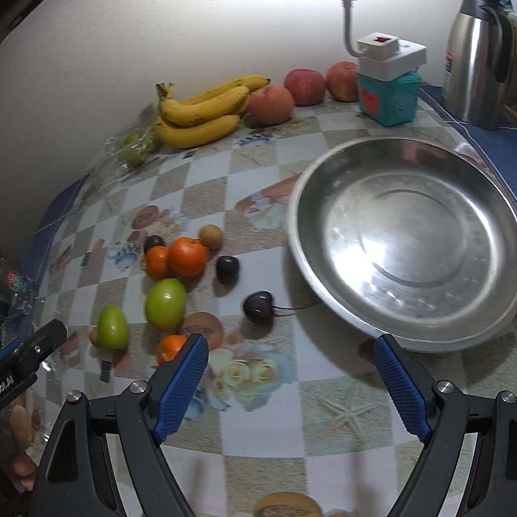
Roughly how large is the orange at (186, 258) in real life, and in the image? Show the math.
Real size ≈ 3.7 cm
Opposite edges: (181, 276), (192, 238)
Size in the image = √((192 - 181)² + (276 - 238)²) = 40 px
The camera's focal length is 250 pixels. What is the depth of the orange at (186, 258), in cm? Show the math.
Distance = focal length · real size / size in the image = 250 · 3.7 / 40 = 23.1 cm
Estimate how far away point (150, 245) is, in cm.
24.3
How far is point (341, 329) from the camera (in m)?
0.187
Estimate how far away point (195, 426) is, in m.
0.167
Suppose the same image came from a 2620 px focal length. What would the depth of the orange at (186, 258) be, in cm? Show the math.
Distance = focal length · real size / size in the image = 2620 · 3.7 / 40 = 242.3 cm
